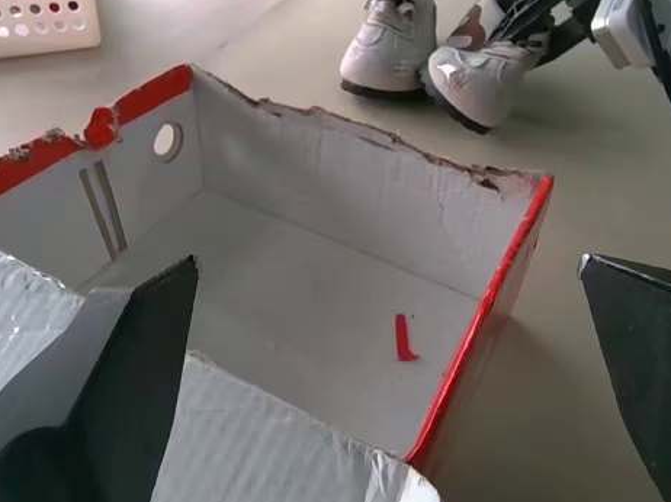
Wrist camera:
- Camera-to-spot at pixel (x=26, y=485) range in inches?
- Approx. 2.4 inches.
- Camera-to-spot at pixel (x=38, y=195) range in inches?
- Approx. 9.4 inches.
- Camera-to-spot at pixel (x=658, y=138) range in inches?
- Approx. 15.7 inches.
